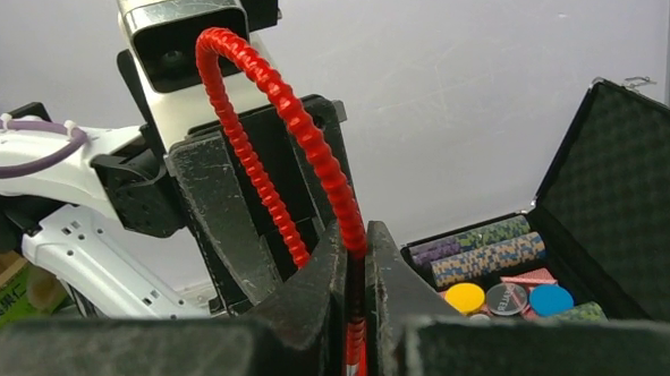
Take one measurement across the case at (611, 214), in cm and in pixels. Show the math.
True size ≈ 24.0 cm
Edges: (575, 296), (661, 105)
Size in pixels = √((661 - 575)² + (296 - 105)²) = 209 px
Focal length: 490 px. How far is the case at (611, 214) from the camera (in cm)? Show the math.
Distance = focal length × true size / size in pixels = 490 × 24.0 / 209 = 56.3 cm
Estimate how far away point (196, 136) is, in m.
0.195
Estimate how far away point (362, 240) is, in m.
0.116
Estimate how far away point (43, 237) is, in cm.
45.7
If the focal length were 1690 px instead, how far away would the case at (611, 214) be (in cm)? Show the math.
Distance = focal length × true size / size in pixels = 1690 × 24.0 / 209 = 194.1 cm
